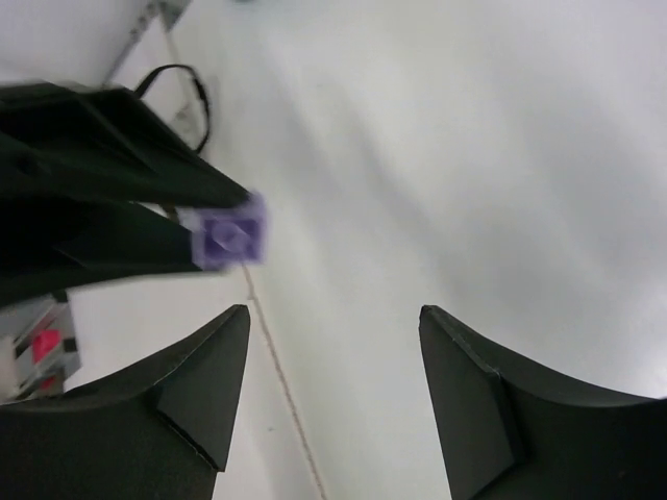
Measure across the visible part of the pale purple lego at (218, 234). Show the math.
Actual size ~ 3.5 cm
Endpoints: (192, 239), (265, 226)
Size in pixels = sqrt((265 - 192)**2 + (239 - 226)**2) = 74 px
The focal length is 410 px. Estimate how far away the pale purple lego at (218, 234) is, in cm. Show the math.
Distance = focal length * actual size / size in pixels = 410 * 3.5 / 74 = 19.4 cm
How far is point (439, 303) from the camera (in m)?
0.387
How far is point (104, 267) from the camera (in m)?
0.182
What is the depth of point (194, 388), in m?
0.092
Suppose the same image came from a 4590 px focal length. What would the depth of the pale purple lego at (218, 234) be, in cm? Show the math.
Distance = focal length * actual size / size in pixels = 4590 * 3.5 / 74 = 217.1 cm
